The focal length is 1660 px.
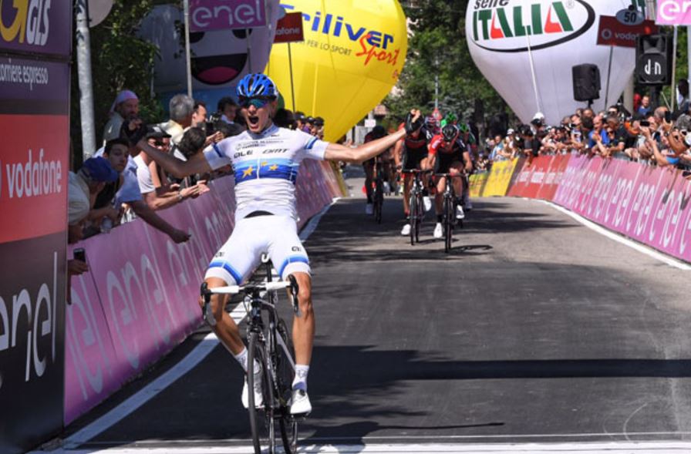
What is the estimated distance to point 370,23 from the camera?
166 feet

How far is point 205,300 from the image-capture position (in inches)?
348

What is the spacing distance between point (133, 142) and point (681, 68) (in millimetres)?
61522

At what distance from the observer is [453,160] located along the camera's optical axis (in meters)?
24.2

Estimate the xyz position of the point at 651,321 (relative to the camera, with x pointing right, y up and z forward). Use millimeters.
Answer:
(2690, -828, 14570)

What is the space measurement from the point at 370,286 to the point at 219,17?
7.38m

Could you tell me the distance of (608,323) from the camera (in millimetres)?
14453

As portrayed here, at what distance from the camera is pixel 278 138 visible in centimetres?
973

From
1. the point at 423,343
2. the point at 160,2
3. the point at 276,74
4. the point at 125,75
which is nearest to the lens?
the point at 423,343

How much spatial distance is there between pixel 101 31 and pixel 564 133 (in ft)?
59.8

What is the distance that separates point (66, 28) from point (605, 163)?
20453 millimetres

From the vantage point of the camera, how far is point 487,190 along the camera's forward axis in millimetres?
51844

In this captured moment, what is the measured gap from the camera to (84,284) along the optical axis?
10727 millimetres

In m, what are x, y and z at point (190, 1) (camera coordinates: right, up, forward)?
(-2.28, 3.32, 24.33)

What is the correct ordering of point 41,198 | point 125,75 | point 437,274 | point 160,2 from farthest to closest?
point 160,2 → point 125,75 → point 437,274 → point 41,198

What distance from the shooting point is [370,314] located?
1545 centimetres

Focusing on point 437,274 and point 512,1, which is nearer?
point 437,274

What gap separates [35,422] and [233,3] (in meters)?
15.5

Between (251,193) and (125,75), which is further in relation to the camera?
(125,75)

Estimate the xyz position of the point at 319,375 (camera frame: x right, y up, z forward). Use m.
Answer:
(-0.19, -1.07, 11.91)

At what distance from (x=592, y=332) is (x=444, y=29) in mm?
64696

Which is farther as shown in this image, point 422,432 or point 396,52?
point 396,52

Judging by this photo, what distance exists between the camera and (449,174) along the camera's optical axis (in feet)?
78.1
